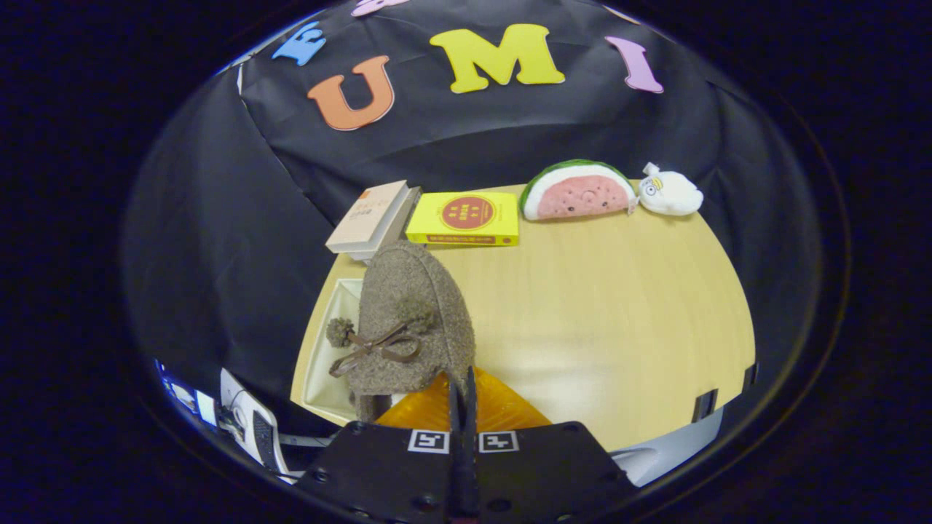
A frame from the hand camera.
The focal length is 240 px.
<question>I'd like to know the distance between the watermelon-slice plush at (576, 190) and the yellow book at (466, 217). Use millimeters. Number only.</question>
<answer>276</answer>
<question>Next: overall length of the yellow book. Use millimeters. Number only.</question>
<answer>264</answer>
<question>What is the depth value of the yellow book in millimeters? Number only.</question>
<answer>559</answer>
